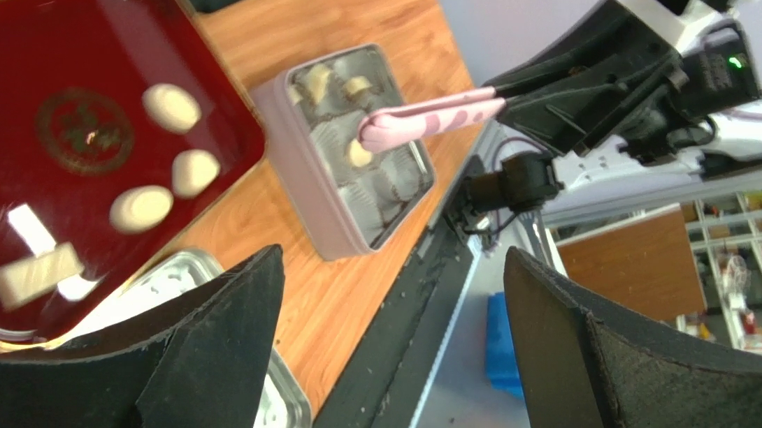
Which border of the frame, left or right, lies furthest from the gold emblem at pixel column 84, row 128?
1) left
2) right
2)

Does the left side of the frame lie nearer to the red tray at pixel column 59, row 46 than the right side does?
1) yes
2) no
1)

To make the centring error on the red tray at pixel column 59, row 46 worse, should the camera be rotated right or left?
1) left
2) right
2)

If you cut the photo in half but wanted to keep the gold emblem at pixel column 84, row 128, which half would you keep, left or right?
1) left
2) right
1)

